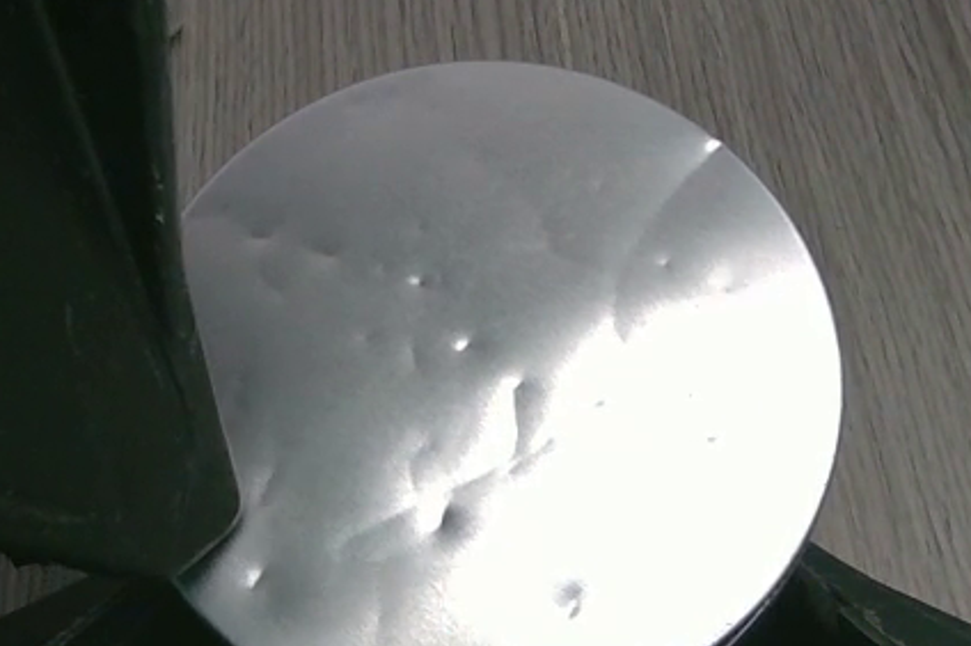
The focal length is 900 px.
1. How far is the lid located at (518, 335) from the end effector fingertips?
(A) 8.1 cm (B) 5.7 cm (C) 11.4 cm
B
